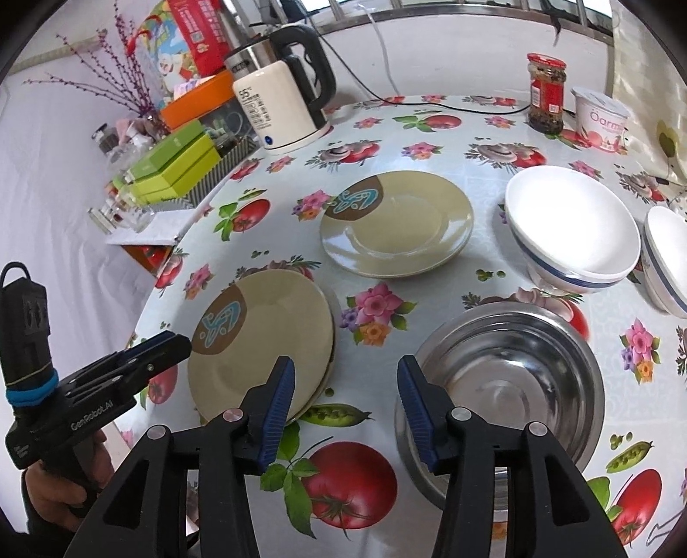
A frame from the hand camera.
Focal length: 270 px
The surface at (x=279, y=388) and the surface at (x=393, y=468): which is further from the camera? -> surface at (x=393, y=468)
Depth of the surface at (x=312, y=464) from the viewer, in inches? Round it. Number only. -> 6
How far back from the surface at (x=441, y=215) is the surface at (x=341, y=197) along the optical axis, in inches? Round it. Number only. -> 2
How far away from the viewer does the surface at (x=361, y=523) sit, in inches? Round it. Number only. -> 5
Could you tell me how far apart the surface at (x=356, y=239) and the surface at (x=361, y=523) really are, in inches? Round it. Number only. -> 10
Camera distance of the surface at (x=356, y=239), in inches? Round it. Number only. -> 10
